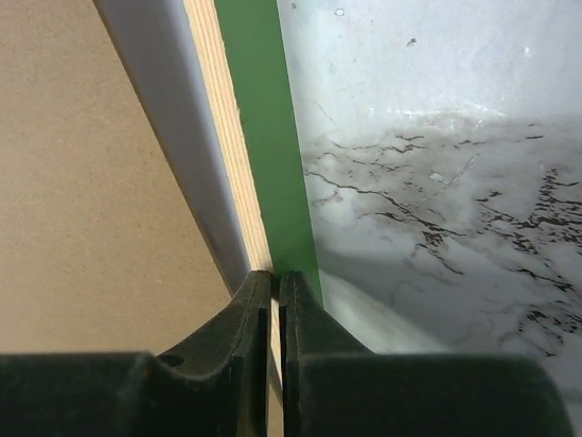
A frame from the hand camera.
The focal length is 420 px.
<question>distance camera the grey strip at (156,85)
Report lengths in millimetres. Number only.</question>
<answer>160</answer>
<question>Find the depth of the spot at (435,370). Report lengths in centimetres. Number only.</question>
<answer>3.3</answer>
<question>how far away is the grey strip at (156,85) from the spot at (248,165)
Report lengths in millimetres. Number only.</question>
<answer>61</answer>
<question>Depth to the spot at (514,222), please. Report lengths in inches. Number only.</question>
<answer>3.6</answer>
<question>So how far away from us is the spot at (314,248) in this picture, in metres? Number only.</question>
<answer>0.155</answer>
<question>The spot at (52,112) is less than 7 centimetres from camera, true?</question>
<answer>No</answer>
